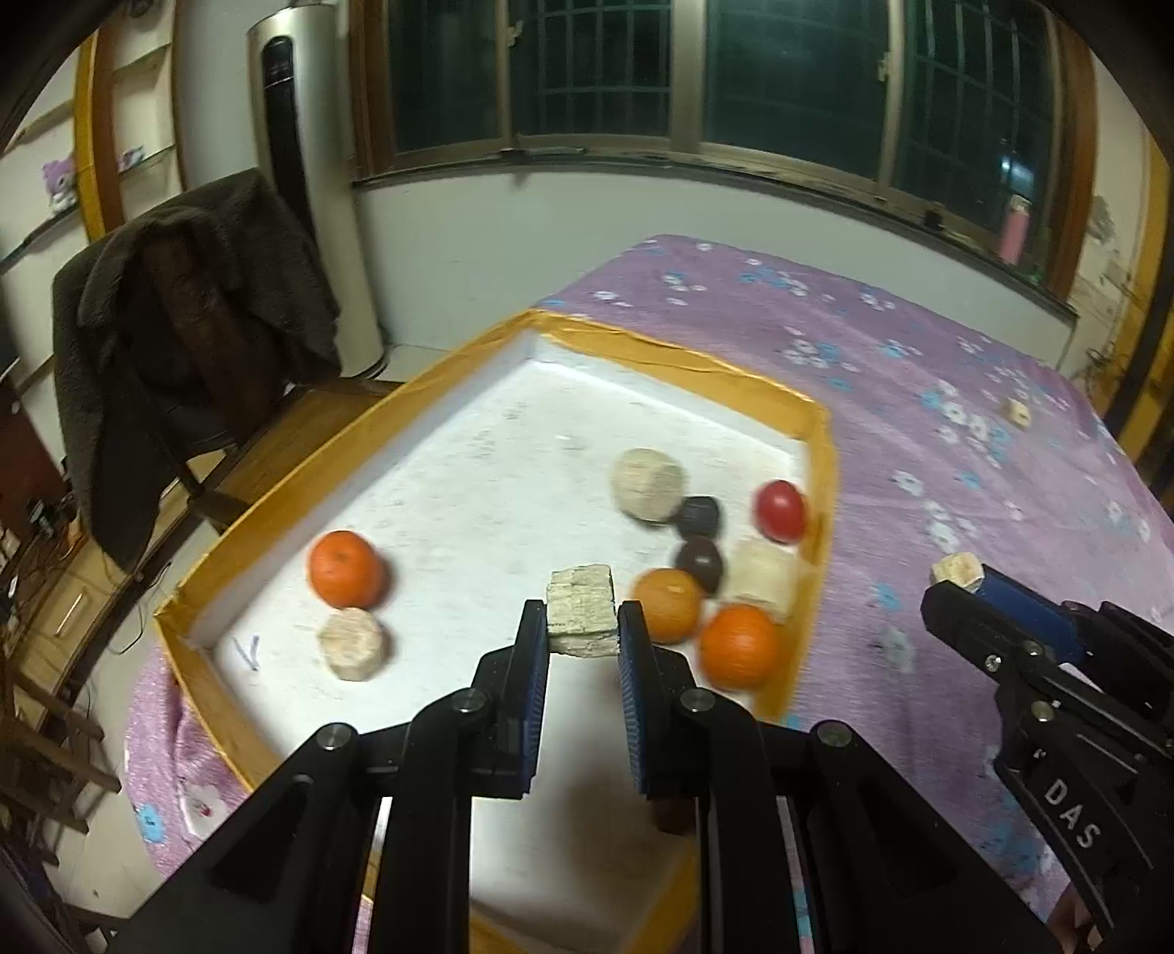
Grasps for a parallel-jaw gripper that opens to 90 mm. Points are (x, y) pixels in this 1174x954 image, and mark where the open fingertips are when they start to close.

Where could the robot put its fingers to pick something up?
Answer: [[282, 610], [430, 598]]

